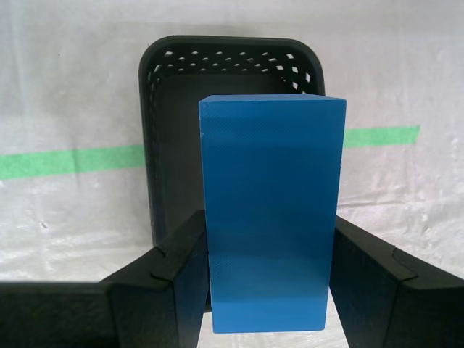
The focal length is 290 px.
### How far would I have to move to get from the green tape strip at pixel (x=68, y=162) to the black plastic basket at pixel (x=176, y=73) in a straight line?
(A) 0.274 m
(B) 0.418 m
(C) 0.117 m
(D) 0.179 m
C

